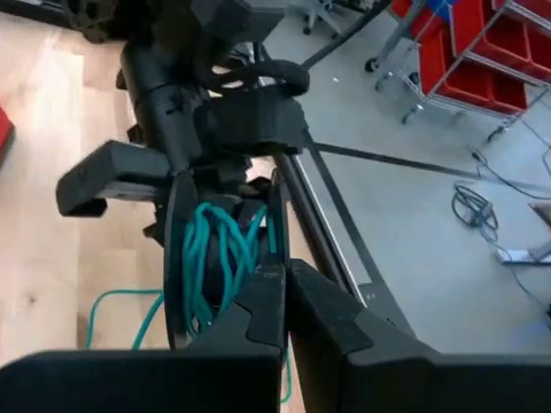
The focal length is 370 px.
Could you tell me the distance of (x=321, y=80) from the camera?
2679 millimetres

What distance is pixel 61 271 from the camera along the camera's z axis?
266 mm

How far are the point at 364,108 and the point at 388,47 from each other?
31.89 inches

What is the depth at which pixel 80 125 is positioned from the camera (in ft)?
1.206

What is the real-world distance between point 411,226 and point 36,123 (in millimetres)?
1873

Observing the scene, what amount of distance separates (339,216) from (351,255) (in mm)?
214

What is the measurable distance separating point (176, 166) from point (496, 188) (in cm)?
304.7

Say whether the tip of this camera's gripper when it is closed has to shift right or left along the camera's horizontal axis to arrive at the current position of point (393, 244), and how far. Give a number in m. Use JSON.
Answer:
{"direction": "right", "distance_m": 0.548}

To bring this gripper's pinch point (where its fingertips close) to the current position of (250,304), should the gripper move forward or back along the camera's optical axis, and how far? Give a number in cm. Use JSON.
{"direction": "back", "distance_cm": 3.6}

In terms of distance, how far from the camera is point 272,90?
225 mm

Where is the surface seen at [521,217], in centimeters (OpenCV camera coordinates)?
(168.3, 7.5, 264.1)

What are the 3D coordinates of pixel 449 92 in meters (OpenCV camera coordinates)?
(1.246, -0.823, 2.749)

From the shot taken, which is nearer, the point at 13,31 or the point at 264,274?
the point at 264,274

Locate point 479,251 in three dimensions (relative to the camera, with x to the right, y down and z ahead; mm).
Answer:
(1112, 249, 2098)

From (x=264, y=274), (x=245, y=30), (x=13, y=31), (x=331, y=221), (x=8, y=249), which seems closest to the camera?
(x=264, y=274)

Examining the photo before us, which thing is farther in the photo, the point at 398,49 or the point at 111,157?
the point at 398,49

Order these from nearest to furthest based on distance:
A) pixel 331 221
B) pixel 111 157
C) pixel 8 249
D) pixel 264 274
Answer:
pixel 264 274 → pixel 111 157 → pixel 8 249 → pixel 331 221

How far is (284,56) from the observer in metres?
2.666

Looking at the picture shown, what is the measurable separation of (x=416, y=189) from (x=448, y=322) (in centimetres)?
87.1

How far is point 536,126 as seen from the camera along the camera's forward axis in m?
4.121

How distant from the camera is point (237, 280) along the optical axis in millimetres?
109

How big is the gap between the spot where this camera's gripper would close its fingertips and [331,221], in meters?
1.602

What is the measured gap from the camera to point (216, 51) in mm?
230

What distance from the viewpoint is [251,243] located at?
0.114 metres

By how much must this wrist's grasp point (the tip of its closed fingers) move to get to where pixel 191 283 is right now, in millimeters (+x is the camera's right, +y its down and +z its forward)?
(-29, 5, 3)

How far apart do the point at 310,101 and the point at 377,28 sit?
2.111 meters

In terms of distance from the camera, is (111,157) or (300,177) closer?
(111,157)
